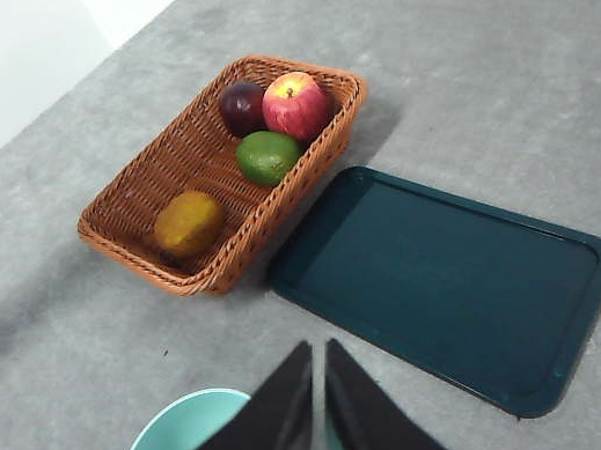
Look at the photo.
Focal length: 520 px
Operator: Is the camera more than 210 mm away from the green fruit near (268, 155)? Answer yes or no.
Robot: yes
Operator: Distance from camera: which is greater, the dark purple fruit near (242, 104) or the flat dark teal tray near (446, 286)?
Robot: Farther: the dark purple fruit
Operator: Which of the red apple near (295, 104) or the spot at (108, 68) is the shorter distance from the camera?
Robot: The red apple near (295, 104), I think.
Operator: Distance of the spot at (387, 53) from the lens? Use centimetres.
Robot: Depth: 65.5 cm.
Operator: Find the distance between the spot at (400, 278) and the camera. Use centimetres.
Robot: Somewhere near 45.1 cm.
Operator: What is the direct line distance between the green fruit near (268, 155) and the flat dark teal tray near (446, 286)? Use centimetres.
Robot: Around 21.1 cm.
